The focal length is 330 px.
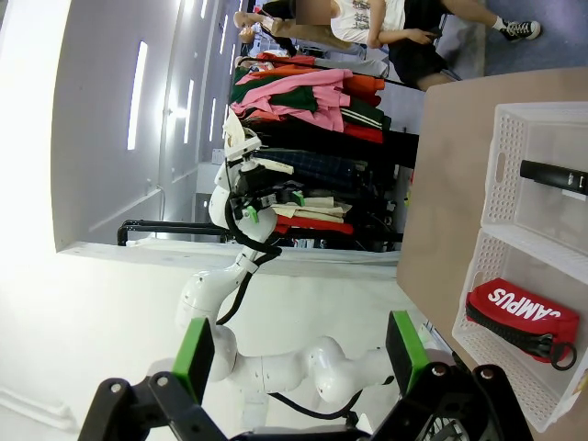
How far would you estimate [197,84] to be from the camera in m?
4.271

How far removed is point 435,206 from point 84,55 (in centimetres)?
226.0

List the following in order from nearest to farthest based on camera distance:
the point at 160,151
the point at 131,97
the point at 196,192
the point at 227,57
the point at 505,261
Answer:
the point at 505,261 < the point at 131,97 < the point at 160,151 < the point at 196,192 < the point at 227,57

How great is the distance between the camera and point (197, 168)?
5.040 m

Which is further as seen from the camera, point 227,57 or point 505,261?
point 227,57

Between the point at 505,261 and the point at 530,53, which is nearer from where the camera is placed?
the point at 505,261

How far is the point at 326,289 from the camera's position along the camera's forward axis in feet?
6.362

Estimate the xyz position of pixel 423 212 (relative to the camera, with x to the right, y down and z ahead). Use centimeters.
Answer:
(34.5, -3.5, 86.0)

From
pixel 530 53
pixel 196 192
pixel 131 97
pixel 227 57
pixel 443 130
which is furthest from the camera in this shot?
pixel 227 57

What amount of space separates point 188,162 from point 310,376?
4.159m

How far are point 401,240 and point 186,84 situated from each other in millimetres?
3191

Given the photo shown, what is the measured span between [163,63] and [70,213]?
1.989 metres

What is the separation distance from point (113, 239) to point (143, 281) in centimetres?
107.3

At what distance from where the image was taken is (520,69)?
4.383 feet

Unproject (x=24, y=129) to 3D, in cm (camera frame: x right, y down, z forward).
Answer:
(-156.1, -55.5, 140.5)

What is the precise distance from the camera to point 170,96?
3.393 meters

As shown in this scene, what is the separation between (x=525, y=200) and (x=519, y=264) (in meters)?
0.110

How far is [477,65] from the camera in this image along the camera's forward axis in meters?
1.668

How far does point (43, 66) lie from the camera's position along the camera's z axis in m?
1.366

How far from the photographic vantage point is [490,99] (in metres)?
0.574

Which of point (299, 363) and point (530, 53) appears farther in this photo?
point (530, 53)

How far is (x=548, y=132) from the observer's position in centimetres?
41.7

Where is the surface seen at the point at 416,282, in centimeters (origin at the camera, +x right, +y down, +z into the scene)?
(33.4, 15.7, 87.1)
